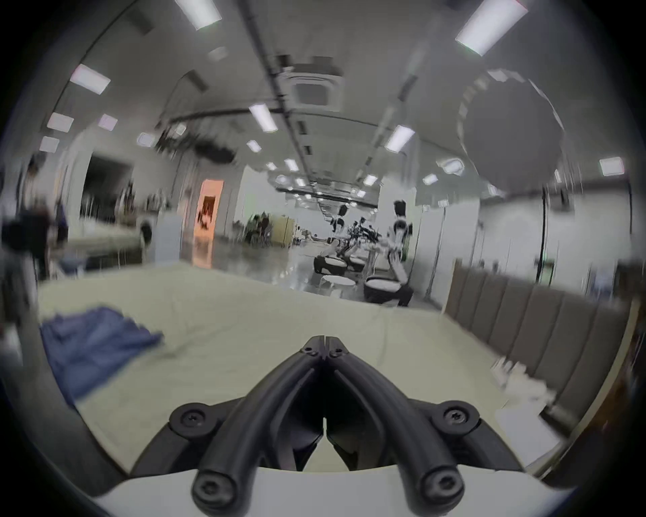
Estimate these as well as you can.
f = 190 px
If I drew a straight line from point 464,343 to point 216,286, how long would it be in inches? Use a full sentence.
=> Measured point to point, point 464,343 and point 216,286 are 48.5 inches apart.
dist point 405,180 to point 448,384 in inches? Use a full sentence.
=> Going straight from point 405,180 to point 448,384 covers 264.2 inches.
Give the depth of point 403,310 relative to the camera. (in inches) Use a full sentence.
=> Point 403,310 lies at roughly 42.4 inches from the camera.
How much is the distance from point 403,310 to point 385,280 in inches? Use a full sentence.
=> The 3D distance between point 403,310 and point 385,280 comes to 63.7 inches.
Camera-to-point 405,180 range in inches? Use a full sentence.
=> Point 405,180 appears at a camera distance of 230.0 inches.
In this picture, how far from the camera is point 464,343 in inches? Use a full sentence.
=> Point 464,343 lies at roughly 25.3 inches from the camera.
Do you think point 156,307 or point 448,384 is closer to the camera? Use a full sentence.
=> Between point 156,307 and point 448,384, the one more in the foreground is point 448,384.
